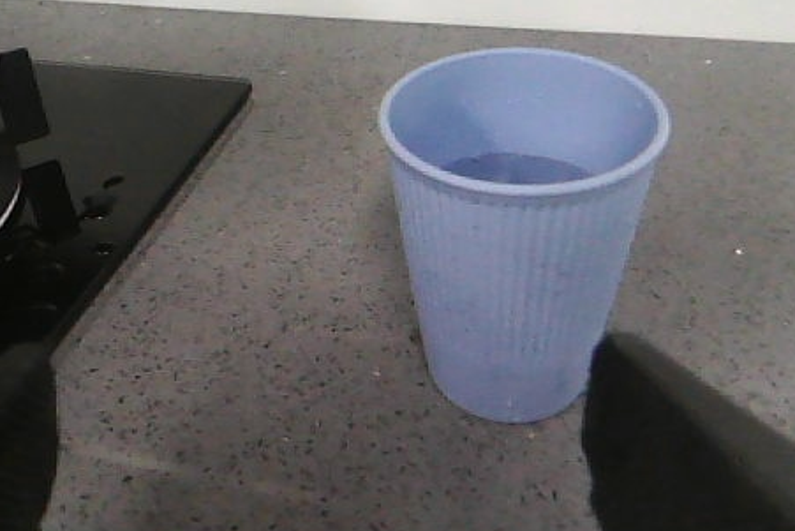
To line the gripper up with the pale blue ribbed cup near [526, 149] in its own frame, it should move 0.070 m to the right and 0.029 m down.
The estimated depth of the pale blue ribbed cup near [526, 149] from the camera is 0.300 m.
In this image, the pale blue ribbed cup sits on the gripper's right.
